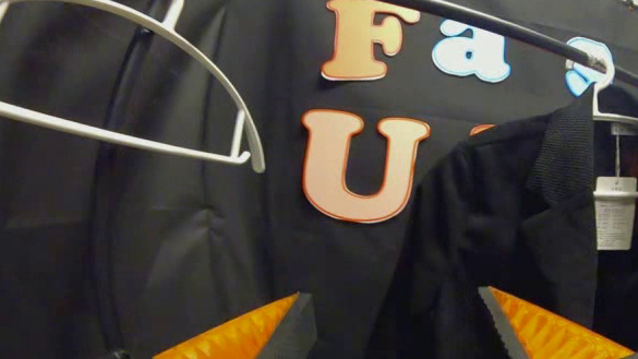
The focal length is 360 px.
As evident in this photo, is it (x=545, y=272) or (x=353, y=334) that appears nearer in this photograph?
(x=545, y=272)

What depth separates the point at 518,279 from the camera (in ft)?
1.04

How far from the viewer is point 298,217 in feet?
3.28

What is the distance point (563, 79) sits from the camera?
83.8 cm

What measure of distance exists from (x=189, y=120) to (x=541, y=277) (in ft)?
2.95

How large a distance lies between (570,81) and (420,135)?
541mm

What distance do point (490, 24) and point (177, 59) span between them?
809 millimetres

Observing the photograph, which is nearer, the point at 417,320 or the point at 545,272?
the point at 545,272

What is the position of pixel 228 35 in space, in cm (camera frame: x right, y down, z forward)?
(-30.6, -49.2, 98.6)

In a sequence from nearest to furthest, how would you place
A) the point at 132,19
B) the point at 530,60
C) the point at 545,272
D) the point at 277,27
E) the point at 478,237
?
1. the point at 132,19
2. the point at 545,272
3. the point at 478,237
4. the point at 530,60
5. the point at 277,27

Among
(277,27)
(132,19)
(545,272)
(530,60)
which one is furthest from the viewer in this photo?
(277,27)

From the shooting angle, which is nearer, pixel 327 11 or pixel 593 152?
pixel 593 152

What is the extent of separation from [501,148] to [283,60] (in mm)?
809

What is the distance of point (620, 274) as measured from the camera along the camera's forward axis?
26.2 cm

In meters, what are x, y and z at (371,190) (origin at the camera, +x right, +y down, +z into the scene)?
(0.141, 0.035, 0.945)

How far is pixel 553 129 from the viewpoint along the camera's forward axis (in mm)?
317

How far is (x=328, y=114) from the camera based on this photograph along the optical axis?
958 millimetres

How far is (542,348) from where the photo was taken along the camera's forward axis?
0.08 m

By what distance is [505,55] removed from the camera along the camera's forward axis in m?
0.88

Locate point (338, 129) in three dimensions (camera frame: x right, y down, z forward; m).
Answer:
(0.053, -0.156, 0.954)

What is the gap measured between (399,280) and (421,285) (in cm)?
4.6

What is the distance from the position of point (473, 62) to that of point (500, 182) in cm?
71.9

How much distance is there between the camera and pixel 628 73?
0.995 ft
